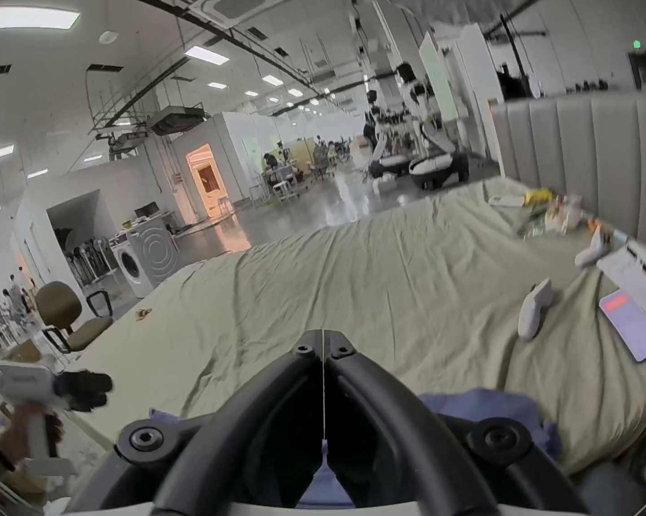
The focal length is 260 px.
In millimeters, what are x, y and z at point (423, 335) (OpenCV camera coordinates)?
(189, 152, 454)

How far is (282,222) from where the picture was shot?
13.435 ft

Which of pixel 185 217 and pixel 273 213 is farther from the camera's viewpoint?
pixel 185 217

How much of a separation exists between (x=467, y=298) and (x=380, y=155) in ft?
13.062

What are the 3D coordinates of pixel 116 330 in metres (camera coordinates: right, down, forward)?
(-0.955, 0.373, 0.921)

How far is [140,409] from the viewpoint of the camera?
0.452 metres

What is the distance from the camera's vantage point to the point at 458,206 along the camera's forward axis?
2.954 feet

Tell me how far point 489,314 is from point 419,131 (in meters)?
2.824

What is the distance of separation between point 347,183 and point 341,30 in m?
5.748

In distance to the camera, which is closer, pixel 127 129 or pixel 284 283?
pixel 284 283

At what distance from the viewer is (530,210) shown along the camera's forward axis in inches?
25.16

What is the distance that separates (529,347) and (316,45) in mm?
9413

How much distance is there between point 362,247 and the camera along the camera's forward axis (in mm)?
903

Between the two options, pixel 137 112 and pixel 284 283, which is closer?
pixel 284 283

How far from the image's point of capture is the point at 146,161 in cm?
681.1

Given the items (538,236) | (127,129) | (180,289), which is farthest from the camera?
(127,129)

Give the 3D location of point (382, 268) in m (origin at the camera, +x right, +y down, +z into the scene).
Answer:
(0.171, 0.032, 0.722)

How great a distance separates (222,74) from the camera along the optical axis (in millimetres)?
6450

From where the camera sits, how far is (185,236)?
6.500 m

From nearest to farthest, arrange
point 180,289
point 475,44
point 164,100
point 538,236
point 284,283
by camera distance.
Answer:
point 538,236
point 284,283
point 180,289
point 475,44
point 164,100

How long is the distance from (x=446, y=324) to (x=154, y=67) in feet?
28.319

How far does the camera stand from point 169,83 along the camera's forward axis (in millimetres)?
5917

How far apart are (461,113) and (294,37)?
6.873m
